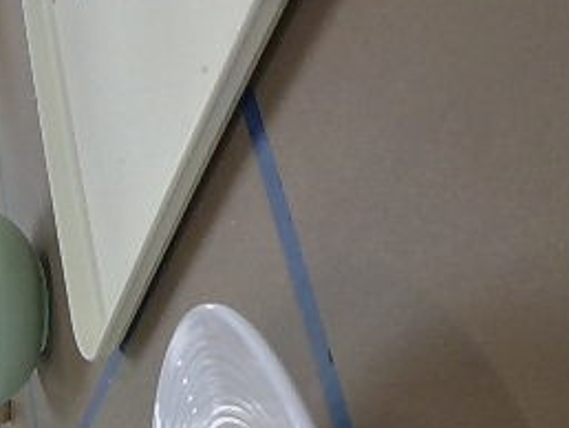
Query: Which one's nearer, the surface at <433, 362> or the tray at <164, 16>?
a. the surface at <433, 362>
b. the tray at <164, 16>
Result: a
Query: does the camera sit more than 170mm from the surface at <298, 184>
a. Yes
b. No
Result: a
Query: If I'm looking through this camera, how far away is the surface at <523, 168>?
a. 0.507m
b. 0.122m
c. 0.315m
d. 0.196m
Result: d
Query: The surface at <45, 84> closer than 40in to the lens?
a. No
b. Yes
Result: b
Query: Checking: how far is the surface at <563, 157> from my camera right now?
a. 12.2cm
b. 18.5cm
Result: b
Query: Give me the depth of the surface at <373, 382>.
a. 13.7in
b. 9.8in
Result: b
